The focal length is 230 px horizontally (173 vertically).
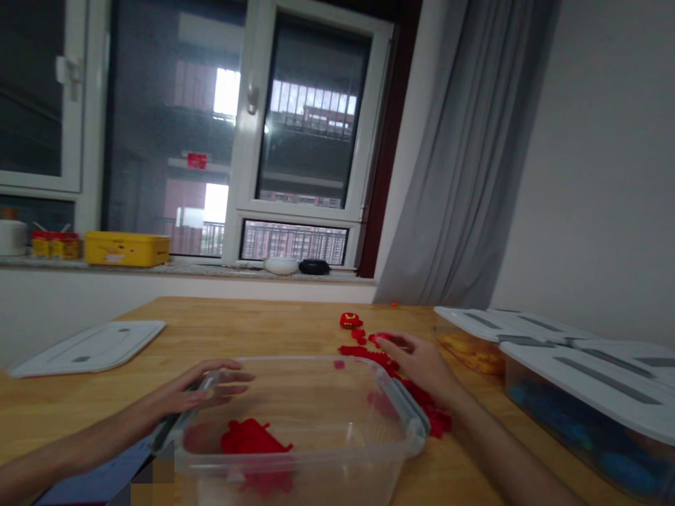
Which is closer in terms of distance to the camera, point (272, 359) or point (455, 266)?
point (272, 359)

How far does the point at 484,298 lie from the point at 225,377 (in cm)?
113.5

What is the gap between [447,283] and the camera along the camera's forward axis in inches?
41.28

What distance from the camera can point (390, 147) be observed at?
0.986m

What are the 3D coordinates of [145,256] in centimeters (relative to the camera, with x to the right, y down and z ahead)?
(-69.2, 1.9, 78.8)

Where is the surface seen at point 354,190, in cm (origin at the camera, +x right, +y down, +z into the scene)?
(8.0, -40.0, 108.1)

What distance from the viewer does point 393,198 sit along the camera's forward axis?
0.985 meters

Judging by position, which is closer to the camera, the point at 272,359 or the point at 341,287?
the point at 272,359

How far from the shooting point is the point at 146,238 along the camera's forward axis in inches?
31.62

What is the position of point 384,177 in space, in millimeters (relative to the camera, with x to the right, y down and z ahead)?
(202, -435, 988)

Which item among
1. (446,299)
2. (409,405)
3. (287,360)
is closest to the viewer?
(409,405)

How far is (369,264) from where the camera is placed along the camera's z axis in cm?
101.2

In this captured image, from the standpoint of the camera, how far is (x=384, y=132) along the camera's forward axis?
3.293 ft

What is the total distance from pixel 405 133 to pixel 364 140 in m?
0.195

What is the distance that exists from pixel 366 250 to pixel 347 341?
1.734 ft

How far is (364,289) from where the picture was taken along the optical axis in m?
1.012

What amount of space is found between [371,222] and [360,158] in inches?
16.80

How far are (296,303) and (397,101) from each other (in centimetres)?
121.3

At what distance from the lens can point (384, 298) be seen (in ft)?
3.433

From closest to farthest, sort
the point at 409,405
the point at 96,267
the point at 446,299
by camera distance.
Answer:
the point at 409,405, the point at 96,267, the point at 446,299

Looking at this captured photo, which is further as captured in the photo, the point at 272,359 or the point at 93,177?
the point at 93,177

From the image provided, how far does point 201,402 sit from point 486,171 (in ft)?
4.084

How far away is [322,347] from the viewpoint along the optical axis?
1.869 ft
